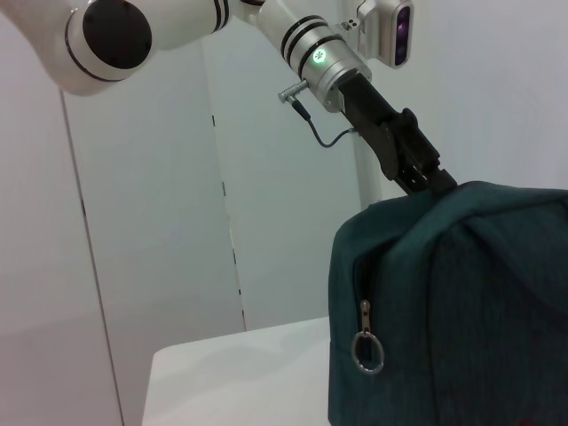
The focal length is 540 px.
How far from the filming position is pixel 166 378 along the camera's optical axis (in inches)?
25.40

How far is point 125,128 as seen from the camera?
155.0 cm

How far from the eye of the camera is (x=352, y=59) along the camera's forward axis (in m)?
0.502

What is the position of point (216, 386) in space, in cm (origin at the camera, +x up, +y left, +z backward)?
(-19.4, 8.3, -60.9)

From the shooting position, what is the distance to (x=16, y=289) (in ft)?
5.116

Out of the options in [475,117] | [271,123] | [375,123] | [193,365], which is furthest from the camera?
[271,123]

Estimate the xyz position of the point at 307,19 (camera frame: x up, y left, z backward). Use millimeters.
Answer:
(187, -17, -519)

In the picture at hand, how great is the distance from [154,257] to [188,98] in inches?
18.84

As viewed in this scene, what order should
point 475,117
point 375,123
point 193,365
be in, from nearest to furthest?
point 375,123
point 193,365
point 475,117

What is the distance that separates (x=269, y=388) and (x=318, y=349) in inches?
4.64

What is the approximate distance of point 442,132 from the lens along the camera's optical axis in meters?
0.973

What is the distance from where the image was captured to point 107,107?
5.048 feet

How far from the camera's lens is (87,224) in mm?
1567

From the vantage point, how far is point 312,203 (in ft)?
4.943

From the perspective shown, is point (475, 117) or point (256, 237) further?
point (256, 237)

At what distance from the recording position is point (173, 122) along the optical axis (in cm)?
155.6

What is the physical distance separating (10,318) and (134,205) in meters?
0.479

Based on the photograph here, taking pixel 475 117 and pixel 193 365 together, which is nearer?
pixel 193 365

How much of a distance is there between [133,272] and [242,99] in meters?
0.601

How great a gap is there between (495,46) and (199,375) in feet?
2.045

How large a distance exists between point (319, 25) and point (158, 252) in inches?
47.07

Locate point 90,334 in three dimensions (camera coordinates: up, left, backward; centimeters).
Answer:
(-35.2, 58.6, -159.6)
